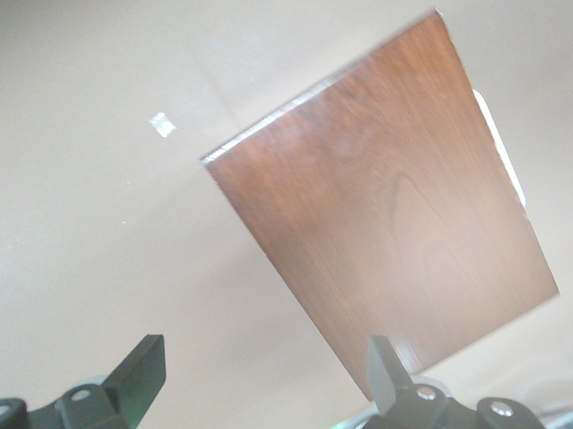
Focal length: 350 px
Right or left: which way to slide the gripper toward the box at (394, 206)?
right

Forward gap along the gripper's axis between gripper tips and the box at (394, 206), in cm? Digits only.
19.1

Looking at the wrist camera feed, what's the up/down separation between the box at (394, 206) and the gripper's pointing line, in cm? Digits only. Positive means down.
-5.8

